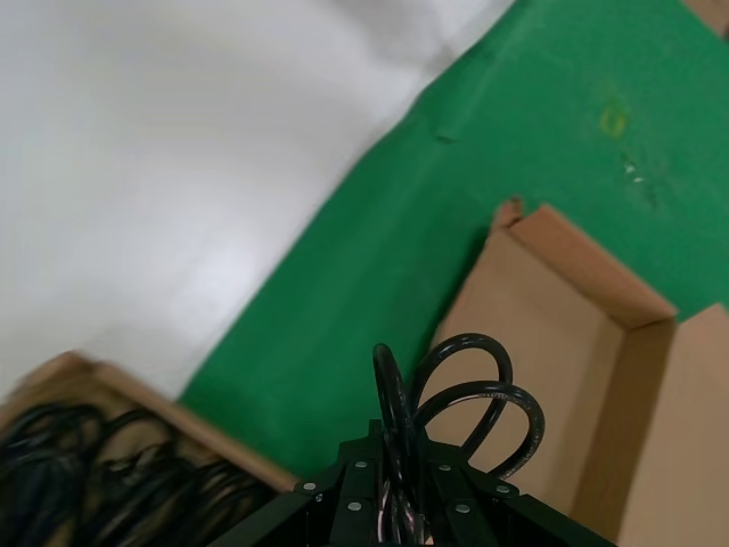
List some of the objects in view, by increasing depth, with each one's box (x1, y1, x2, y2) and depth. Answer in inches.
open cardboard box: [0, 352, 297, 491], 11.0 in
open cardboard box: [424, 204, 729, 547], 16.0 in

